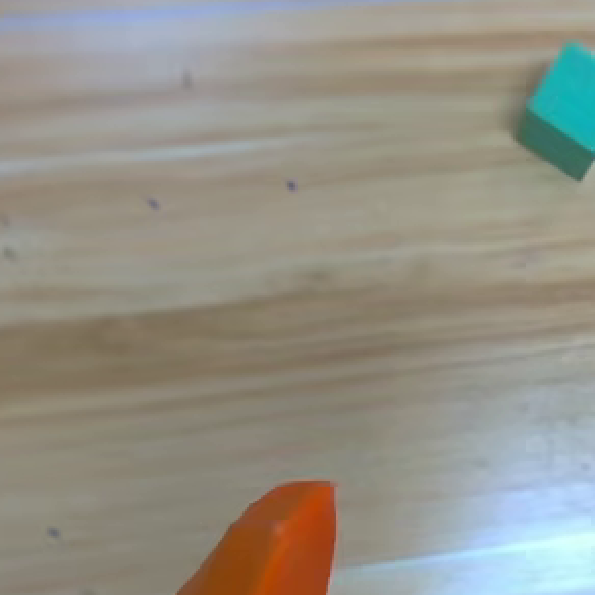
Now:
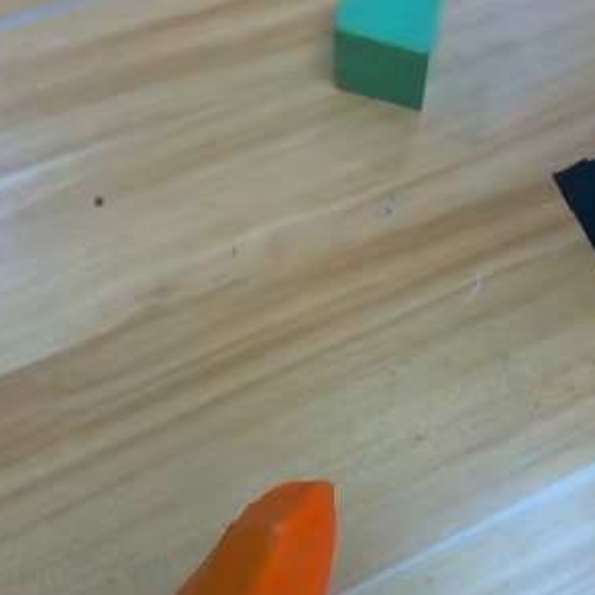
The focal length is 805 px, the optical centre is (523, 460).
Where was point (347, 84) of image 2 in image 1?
[524, 141]
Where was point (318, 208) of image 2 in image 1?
[465, 244]
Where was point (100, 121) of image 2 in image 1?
[313, 115]
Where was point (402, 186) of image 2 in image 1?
[541, 245]
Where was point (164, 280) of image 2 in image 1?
[322, 268]
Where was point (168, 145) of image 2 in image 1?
[360, 152]
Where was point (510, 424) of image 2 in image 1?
[557, 476]
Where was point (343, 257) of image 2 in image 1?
[471, 293]
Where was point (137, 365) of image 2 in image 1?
[281, 332]
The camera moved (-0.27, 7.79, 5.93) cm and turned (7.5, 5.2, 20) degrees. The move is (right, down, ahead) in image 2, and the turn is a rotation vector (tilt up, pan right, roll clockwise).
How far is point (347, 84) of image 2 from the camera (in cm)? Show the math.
Same point in image 1: (524, 141)
Lens distortion: small
Without the rotation = (524, 141) rotated by (-7.5, -5.2, -20) degrees = (365, 284)
Parallax in y = 284 - 84 = 200 px
Pixels from centre = 284 - 460 = -176 px
Depth = (focal length * move down - pixels from centre * move ahead) / parallax = (805 * 7.79 - (-176) * 5.93) / 200 = (6270.95 - (-1043.68)) / 200 = 7314.63 / 200 = 36.6 cm
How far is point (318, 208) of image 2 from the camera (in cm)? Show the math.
Same point in image 1: (465, 244)
Lens distortion: small
Without the rotation = (465, 244) rotated by (-7.5, -5.2, -20) degrees = (343, 394)
Parallax in y = 394 - 208 = 186 px
Pixels from centre = 394 - 460 = -66 px
Depth = (focal length * move down - pixels from centre * move ahead) / parallax = (805 * 7.79 - (-66) * 5.93) / 186 = (6270.95 - (-391.38)) / 186 = 6662.33 / 186 = 35.8 cm
